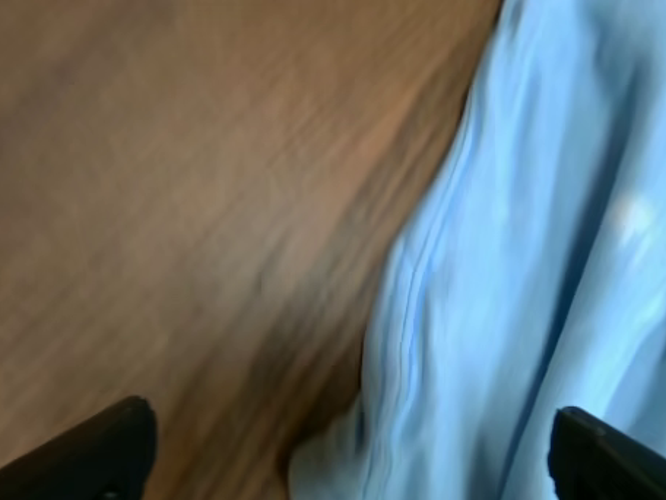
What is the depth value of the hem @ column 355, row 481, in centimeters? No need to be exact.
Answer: It's 14 cm away.
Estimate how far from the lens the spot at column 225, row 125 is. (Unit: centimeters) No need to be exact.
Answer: The camera is 16 cm from the spot at column 225, row 125.
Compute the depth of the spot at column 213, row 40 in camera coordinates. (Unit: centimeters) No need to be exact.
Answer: I'd estimate 17 cm.
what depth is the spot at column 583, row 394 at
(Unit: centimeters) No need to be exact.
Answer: Maybe 14 cm.
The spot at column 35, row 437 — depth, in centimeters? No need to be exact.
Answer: Roughly 14 cm.
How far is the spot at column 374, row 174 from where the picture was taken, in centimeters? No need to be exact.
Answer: Looks like 16 cm.
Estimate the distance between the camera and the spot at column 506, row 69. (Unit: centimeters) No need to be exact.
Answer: Roughly 17 cm from the viewpoint.
